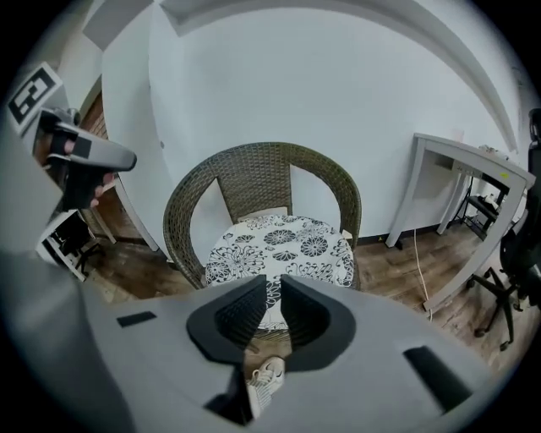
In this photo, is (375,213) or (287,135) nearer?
(287,135)

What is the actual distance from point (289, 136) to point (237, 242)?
459 mm

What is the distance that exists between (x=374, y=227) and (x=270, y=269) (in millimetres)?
783

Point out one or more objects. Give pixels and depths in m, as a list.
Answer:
- cushion (279,241): 0.407 m

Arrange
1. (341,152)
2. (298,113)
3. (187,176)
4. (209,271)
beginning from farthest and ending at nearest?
1. (341,152)
2. (298,113)
3. (187,176)
4. (209,271)

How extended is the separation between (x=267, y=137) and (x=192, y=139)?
0.353 meters

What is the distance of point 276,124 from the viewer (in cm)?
45.7

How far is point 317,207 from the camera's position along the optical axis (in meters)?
0.616

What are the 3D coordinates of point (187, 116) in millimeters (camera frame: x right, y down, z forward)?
(-378, -439, 432)

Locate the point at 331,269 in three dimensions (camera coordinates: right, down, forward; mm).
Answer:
(143, 131, 270)

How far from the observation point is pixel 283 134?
475mm

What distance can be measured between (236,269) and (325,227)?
30.8cm

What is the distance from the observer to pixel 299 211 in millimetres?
620

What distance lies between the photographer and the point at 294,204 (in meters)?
0.597

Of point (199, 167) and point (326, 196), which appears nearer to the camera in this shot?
point (199, 167)

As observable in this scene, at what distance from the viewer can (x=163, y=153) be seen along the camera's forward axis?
36.3 centimetres

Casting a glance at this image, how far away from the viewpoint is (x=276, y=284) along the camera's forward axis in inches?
10.88

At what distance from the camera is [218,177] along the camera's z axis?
16.67 inches
